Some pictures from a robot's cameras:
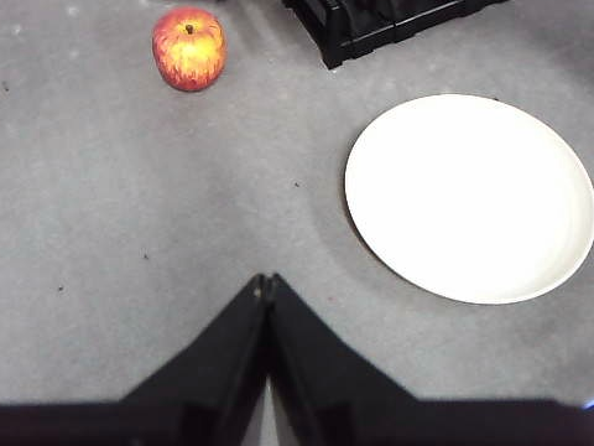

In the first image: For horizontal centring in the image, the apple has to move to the right.
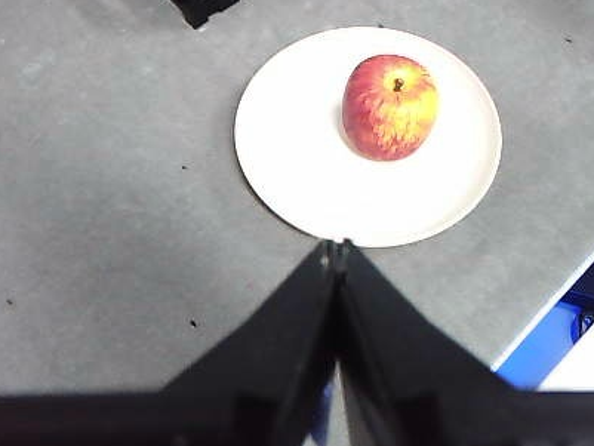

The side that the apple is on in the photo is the right.
